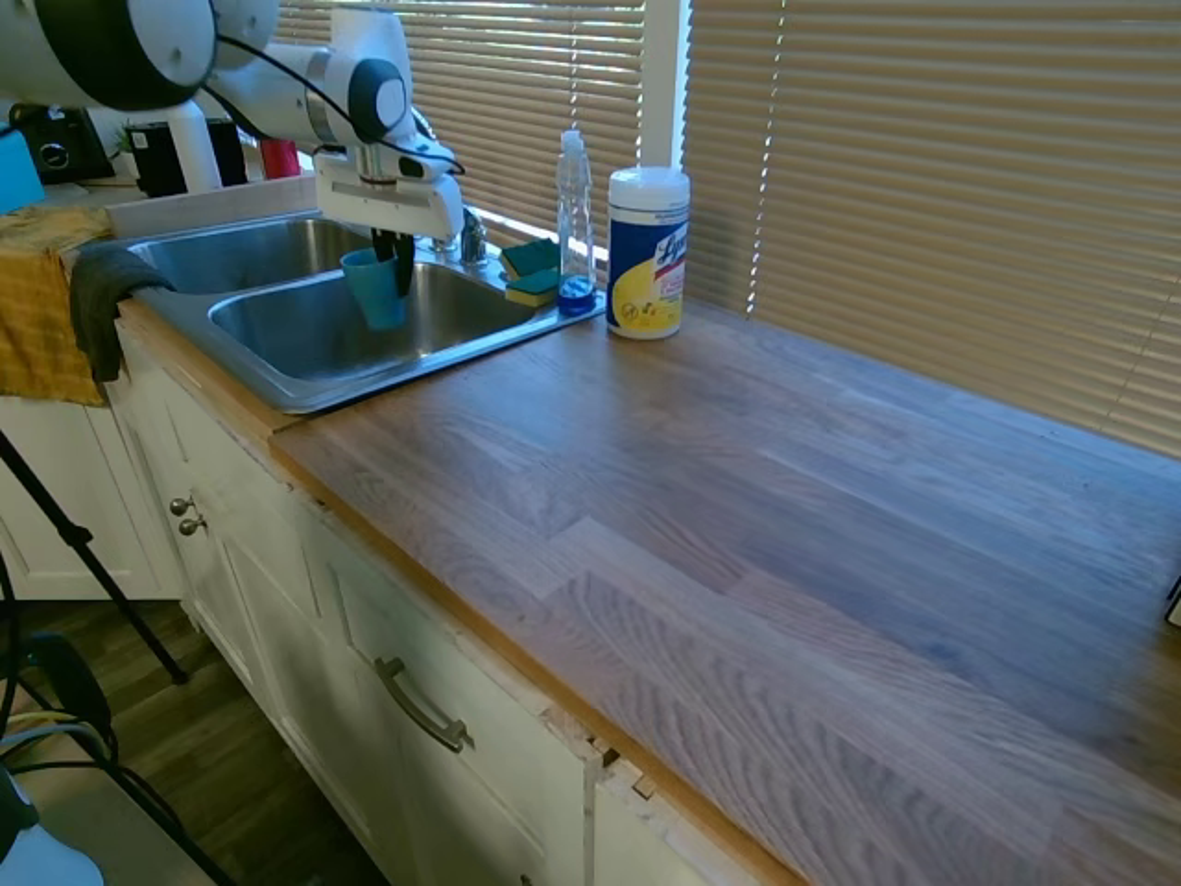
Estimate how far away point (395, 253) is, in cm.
98.6
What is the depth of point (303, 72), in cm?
75.0
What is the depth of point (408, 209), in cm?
92.7
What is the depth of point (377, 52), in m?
0.785
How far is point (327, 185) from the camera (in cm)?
94.8
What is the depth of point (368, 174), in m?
0.888
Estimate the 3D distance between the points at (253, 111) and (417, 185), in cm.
19.3
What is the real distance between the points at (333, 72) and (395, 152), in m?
0.130
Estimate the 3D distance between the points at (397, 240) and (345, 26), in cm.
25.9
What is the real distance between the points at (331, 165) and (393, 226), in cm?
10.6
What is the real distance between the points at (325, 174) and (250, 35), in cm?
39.0
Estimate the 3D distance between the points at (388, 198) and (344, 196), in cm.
6.6
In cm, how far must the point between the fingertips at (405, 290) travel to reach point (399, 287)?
1.5
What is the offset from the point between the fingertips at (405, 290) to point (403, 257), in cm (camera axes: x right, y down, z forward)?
0.9, -3.5, -4.5
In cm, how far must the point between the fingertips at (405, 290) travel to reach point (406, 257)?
6.0
